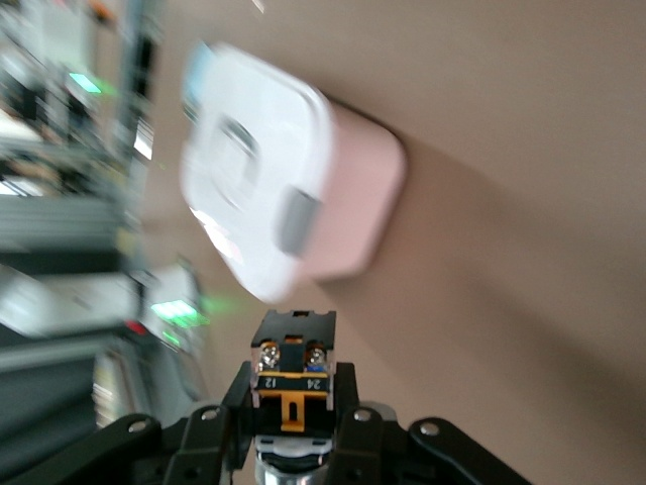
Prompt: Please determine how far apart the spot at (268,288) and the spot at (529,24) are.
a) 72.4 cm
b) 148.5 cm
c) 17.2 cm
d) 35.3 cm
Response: d

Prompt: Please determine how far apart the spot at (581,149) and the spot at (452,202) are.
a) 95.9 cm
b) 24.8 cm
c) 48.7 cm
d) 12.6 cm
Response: d

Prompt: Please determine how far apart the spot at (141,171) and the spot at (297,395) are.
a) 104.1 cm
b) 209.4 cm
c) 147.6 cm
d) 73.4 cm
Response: c

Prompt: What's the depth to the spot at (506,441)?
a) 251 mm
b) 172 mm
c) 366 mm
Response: c

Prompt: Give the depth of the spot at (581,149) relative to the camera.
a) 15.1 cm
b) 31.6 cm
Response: b

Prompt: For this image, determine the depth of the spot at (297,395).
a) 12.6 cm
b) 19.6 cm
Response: a

